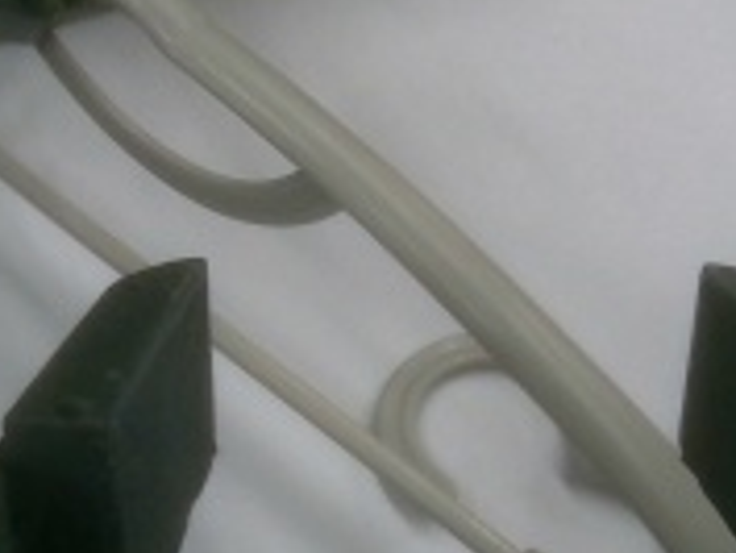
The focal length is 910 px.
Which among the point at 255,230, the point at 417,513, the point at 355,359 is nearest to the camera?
the point at 417,513

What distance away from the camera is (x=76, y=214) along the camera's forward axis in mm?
296

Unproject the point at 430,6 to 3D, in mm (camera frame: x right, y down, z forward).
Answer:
(26, -113, 375)

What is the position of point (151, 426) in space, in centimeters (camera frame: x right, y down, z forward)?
(-1.9, 1.3, 7.9)

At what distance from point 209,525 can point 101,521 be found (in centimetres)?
17.3

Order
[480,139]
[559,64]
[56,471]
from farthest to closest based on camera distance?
[559,64], [480,139], [56,471]

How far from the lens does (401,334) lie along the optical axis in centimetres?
27.3

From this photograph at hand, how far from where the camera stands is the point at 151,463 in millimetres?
78

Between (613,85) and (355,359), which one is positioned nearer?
(355,359)

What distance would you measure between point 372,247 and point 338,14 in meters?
0.125

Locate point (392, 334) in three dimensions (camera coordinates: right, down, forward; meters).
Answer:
(0.008, 0.017, 0.273)

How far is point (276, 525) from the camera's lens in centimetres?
23.5

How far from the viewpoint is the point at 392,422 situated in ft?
0.819

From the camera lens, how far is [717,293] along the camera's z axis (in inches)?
3.75

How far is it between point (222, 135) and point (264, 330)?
0.286 ft

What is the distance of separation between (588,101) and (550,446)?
148mm

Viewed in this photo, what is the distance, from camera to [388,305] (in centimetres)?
28.0

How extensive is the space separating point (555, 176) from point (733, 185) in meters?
0.062

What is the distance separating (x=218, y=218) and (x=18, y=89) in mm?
104

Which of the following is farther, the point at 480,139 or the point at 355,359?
the point at 480,139

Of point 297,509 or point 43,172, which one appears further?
point 43,172

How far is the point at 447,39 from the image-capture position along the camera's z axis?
36.2 cm

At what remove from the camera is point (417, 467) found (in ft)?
0.790
